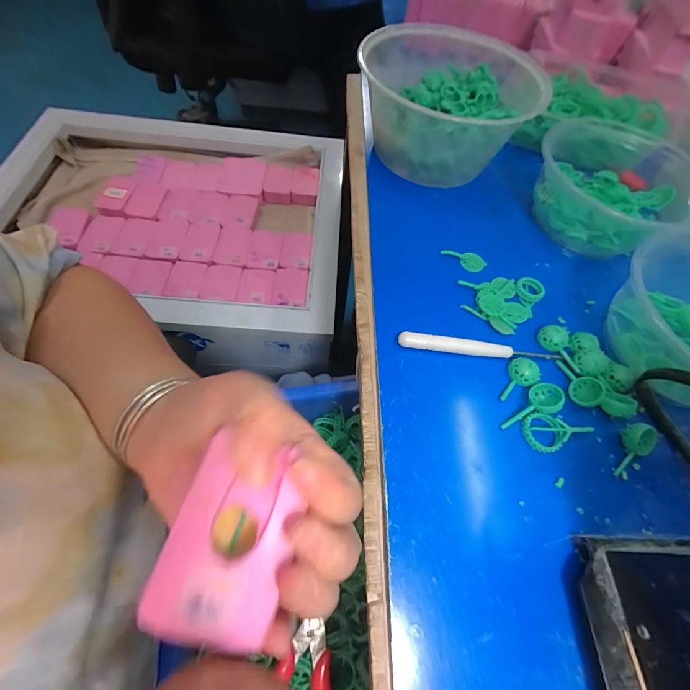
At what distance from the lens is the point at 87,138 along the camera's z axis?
1.915ft

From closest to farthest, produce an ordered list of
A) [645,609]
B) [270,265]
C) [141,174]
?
[645,609], [270,265], [141,174]

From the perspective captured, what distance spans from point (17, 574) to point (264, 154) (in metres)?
0.632

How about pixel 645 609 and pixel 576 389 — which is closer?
pixel 645 609

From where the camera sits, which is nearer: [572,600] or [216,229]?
[572,600]

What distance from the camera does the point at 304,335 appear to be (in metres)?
0.437

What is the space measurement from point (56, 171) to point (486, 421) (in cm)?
71.3

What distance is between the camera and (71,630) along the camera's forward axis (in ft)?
0.497

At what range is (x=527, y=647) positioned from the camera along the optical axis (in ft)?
0.568

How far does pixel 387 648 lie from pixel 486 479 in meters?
0.102

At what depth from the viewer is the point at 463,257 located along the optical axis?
295 mm

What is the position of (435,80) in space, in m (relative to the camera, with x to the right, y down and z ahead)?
(0.080, -0.233, 0.305)

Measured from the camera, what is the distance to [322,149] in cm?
60.4

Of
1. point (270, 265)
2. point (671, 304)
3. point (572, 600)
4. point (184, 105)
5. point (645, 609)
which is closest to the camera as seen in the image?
point (645, 609)

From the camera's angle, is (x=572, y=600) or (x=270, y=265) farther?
(x=270, y=265)

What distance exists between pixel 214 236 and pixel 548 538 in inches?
20.12

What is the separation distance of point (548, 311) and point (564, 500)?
14.3 cm

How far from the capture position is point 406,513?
0.198m

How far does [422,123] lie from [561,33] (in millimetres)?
221

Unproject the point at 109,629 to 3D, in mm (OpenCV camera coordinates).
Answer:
(-118, 143, 174)

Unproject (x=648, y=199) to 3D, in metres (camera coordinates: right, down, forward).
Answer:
(0.267, -0.128, 0.305)

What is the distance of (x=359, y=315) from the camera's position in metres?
0.265

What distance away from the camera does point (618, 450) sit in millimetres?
229
